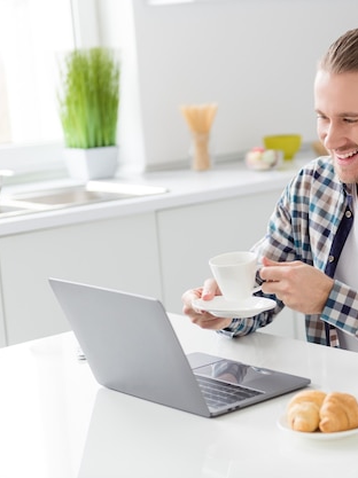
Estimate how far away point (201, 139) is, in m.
3.633
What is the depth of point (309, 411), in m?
1.407
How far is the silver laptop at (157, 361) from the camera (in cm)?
157.5
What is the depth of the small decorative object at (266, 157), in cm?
359.6
